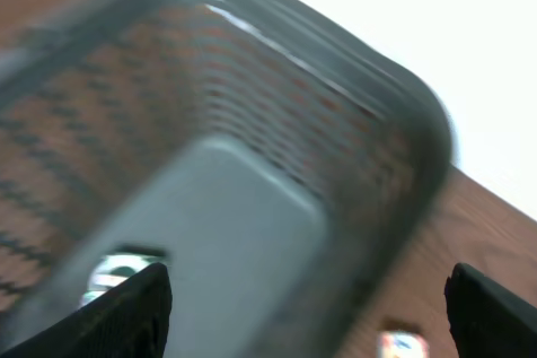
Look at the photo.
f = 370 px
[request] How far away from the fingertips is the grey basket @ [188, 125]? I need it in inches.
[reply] 16.0 inches
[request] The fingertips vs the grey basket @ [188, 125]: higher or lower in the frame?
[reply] lower
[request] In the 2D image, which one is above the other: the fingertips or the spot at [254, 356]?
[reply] the fingertips
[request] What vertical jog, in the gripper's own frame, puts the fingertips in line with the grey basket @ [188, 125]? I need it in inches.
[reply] 3.9 inches down
